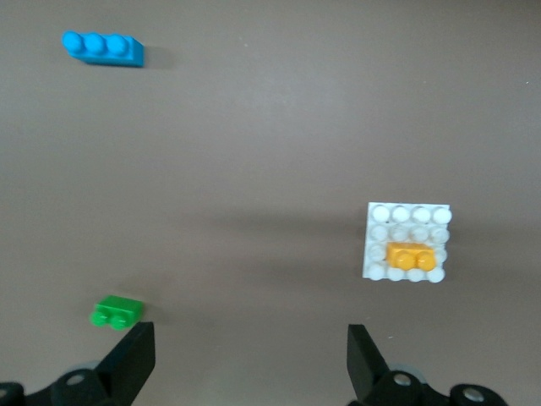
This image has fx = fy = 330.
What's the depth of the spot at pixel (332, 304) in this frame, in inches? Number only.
22.0
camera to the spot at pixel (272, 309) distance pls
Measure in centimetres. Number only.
56.5
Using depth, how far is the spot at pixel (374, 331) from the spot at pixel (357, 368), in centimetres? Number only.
48.1
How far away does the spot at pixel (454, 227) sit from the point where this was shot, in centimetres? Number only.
52.5
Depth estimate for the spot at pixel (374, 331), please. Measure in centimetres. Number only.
56.5
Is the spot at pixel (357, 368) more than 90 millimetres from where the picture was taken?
yes
